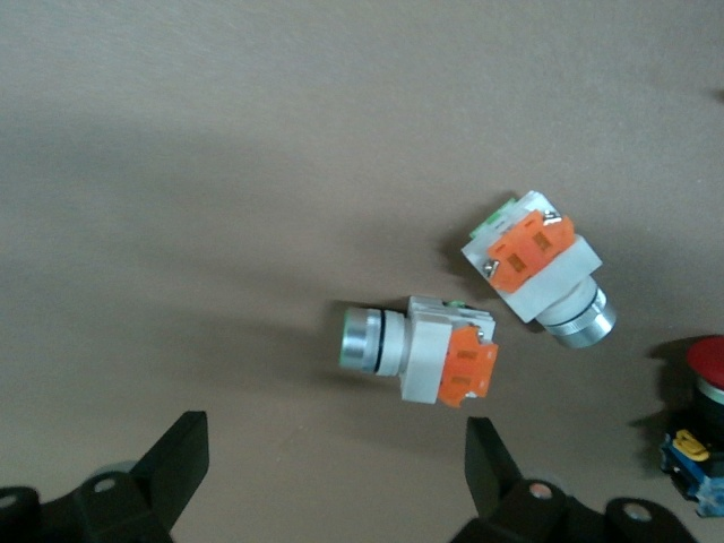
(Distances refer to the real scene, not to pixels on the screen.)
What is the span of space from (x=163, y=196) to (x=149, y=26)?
0.211ft

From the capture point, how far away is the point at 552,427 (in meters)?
0.219

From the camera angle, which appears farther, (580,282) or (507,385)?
(507,385)

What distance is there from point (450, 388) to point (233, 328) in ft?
0.332

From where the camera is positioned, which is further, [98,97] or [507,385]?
[507,385]

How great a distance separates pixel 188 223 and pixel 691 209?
21.5 centimetres

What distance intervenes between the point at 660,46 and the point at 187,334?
230 millimetres

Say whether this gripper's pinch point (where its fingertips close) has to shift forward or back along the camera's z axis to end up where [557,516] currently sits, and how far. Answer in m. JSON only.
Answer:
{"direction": "back", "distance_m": 0.068}

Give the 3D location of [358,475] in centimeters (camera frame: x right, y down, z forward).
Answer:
(-0.4, 10.4, 22.8)

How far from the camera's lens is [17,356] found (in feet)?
0.682

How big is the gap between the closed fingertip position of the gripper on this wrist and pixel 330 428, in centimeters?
5.7

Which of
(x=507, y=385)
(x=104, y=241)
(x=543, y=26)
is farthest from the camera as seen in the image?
(x=507, y=385)

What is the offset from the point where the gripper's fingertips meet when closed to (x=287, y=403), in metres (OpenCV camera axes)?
(-0.028, 0.000, 0.051)

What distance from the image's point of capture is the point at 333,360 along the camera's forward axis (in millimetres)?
208

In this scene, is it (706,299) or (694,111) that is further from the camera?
(706,299)

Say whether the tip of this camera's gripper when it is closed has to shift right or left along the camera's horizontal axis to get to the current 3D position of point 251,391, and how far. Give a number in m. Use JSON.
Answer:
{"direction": "left", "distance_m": 0.045}

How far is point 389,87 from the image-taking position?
172 mm

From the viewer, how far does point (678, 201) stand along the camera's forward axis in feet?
0.604

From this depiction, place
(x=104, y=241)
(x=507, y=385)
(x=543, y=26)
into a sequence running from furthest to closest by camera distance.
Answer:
(x=507, y=385) → (x=104, y=241) → (x=543, y=26)

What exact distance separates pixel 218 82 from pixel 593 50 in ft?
0.477

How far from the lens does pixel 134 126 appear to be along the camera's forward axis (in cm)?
17.6

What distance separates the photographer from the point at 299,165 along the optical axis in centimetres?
18.1

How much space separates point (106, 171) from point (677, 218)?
9.55 inches

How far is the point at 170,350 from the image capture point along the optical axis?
0.207 m

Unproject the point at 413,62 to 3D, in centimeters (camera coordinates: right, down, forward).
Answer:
(1.8, -8.3, 16.9)

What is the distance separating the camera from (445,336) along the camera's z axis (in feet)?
0.567

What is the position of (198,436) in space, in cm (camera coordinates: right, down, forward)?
(-5.5, 5.2, 14.3)
